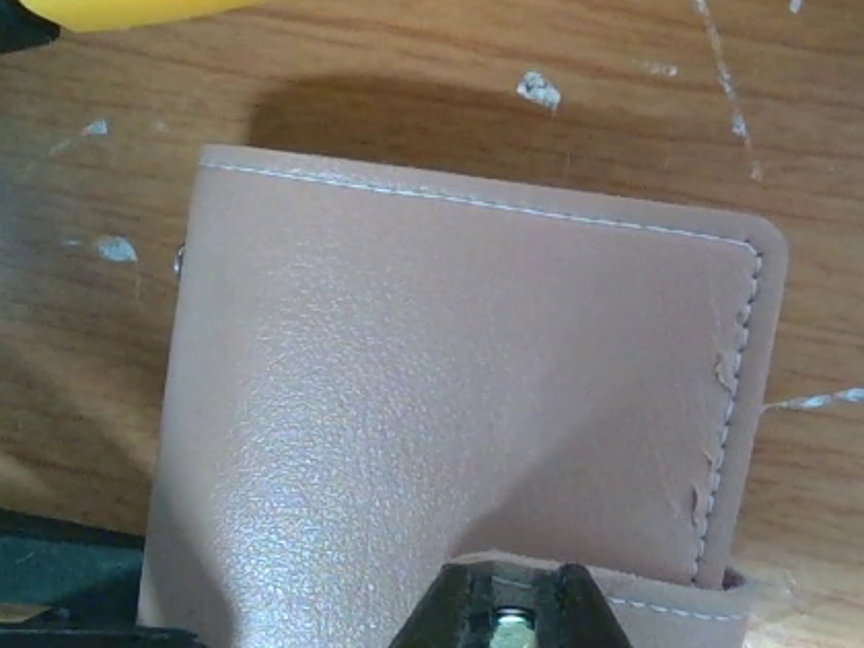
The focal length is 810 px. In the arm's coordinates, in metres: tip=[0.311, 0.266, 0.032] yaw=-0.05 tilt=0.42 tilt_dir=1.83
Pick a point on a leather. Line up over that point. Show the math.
Leather: pixel (435, 369)
Spot straight below the gripper: (523, 594)
Error right in the picture ≈ -0.010 m
Error up in the picture ≈ 0.027 m
Picture right, in the arm's axes = (cos(yaw), sin(yaw)) = (cos(-0.05), sin(-0.05)) = (0.999, -0.050)
Picture up, in the arm's axes = (-sin(yaw), cos(yaw)) = (0.050, 0.999)
Move = error right · picture right + error up · picture up = -0.010 · (0.999, -0.050) + 0.027 · (0.050, 0.999) = (-0.009, 0.027) m
New position = tip + move = (0.311, 0.266) + (-0.009, 0.027) = (0.302, 0.293) m
Length of the move = √((-0.009)² + 0.027²) = 0.028 m
Lined up before moving (within 0.02 m)? 0.028 ≥ 0.02, so no
